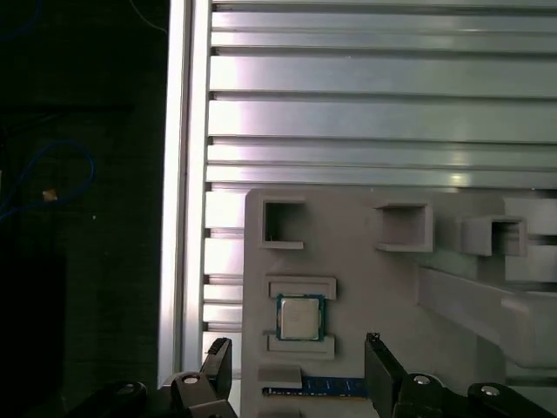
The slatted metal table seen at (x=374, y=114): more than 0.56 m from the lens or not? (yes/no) no
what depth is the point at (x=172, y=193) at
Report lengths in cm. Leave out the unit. 29.6
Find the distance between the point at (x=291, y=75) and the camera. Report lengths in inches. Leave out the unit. 11.8
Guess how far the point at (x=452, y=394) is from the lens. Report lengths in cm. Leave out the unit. 10.2
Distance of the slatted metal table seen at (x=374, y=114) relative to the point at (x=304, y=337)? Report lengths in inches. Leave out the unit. 7.7
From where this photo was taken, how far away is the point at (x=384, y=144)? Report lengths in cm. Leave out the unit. 29.7
